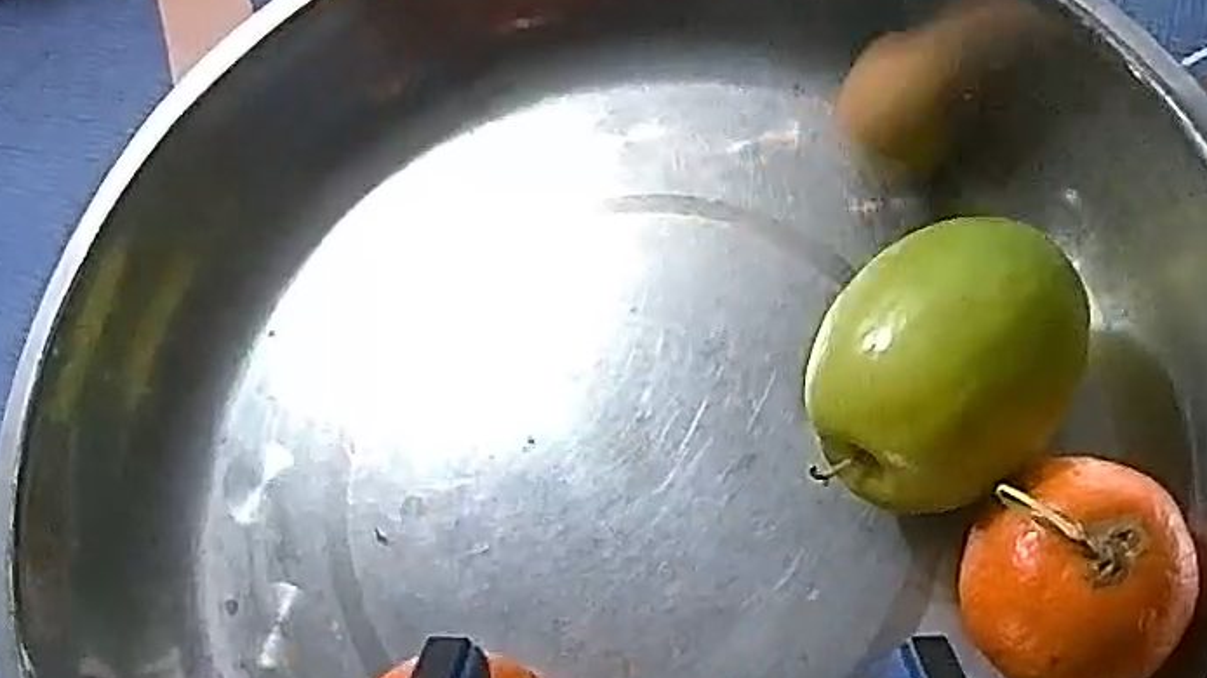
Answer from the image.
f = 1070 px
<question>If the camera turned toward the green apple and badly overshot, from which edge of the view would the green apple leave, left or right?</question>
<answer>Left</answer>
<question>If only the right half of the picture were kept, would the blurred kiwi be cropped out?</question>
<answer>No</answer>
